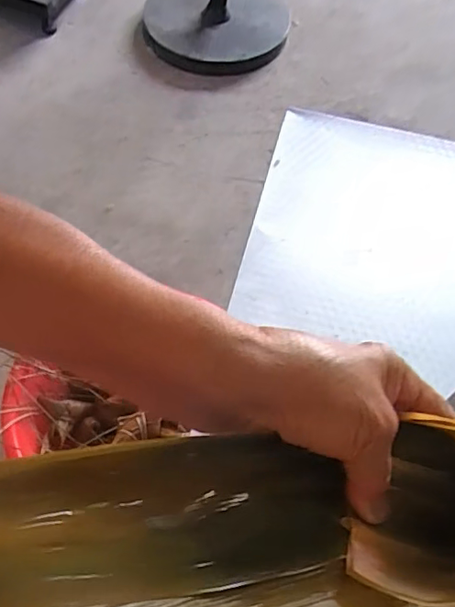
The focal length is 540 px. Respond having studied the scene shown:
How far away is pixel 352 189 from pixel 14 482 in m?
0.525

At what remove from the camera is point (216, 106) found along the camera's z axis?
1.487 m

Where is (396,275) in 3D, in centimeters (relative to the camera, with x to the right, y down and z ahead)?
(15.6, -1.7, 56.9)

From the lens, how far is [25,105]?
141.8cm

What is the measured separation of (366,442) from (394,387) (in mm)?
39

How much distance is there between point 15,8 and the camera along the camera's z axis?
60.17 inches

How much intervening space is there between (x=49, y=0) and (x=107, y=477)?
64.18 inches

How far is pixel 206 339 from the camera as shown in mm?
224

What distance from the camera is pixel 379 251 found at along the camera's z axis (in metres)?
0.580

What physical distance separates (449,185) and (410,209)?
4.9 centimetres

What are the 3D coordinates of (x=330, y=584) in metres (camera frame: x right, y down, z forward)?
(0.045, 0.125, 0.228)

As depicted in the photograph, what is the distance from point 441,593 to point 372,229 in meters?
0.411

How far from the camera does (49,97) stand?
1.431 meters

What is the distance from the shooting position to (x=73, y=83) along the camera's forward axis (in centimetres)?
145.9

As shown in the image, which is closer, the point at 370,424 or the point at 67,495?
the point at 67,495

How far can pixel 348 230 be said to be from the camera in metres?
0.594

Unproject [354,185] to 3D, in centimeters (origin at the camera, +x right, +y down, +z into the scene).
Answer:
(12.4, -11.1, 62.7)

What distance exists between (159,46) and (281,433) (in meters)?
1.486

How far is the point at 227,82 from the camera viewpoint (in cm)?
157.5
